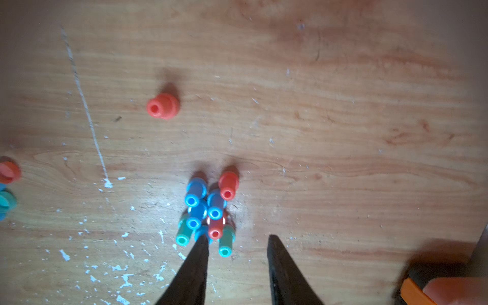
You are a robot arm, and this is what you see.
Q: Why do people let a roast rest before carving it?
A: Resting helps the meat hold on to its juices so that less runs out when it is cut.
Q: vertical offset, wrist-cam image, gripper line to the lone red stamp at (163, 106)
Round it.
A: 5 cm up.
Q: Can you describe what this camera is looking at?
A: The camera looks down at a scratched wooden surface with small red, blue and teal cylindrical pieces on it. Most of them are bunched together near the middle, while one red piece stands apart and a couple more are at the left edge. Two dark gripper fingers reach in from the bottom, and an orange and black object is in the lower right corner.
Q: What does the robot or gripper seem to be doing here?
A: Gathering small colored pieces together
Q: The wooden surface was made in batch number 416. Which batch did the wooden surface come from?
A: Batch 416
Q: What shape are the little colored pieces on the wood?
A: Cylindrical, with narrower ends
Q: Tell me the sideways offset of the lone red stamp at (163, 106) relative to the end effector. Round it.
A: 8 cm left.
